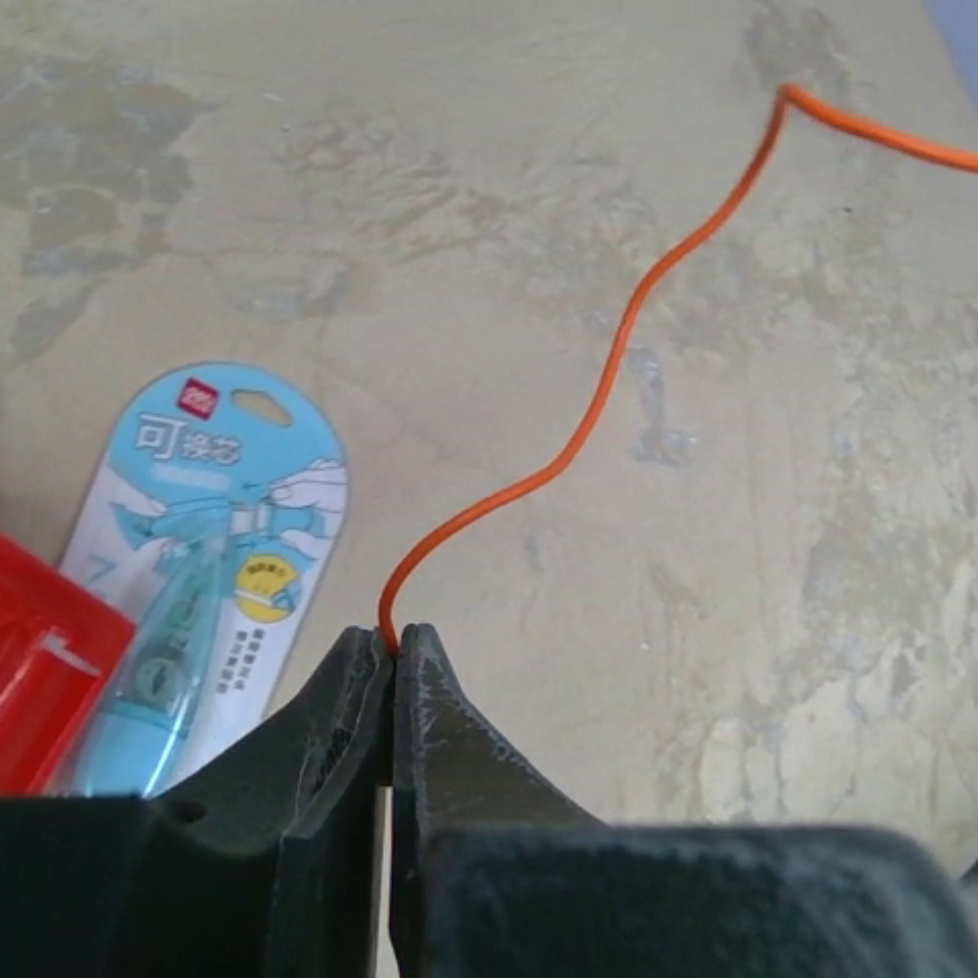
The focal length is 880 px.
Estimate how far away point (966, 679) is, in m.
0.43
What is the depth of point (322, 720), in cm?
9.7
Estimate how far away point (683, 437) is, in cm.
38.5
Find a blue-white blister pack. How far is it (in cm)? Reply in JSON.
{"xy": [214, 508], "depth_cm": 28.8}
